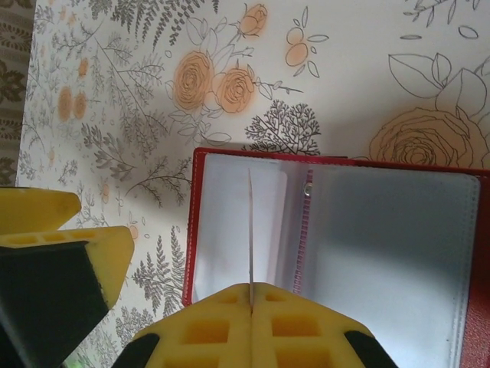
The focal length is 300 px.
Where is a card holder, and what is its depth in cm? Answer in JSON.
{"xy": [390, 241], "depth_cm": 12.0}
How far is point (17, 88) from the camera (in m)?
0.472
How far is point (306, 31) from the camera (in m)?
0.148
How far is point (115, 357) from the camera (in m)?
0.262
